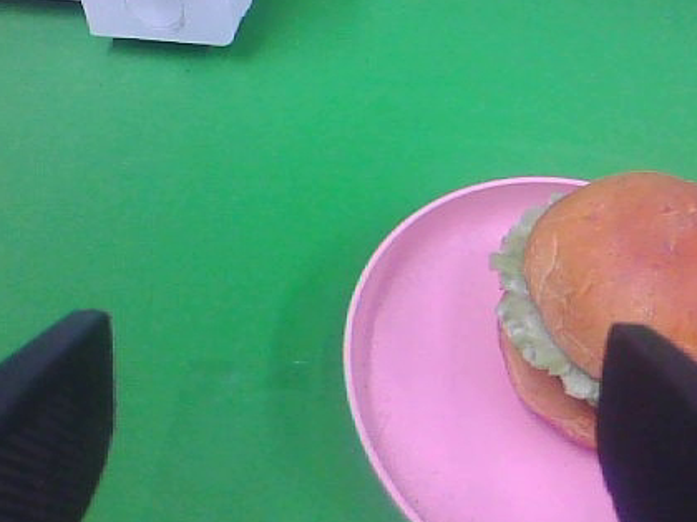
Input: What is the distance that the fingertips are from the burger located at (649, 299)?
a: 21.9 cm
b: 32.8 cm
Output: a
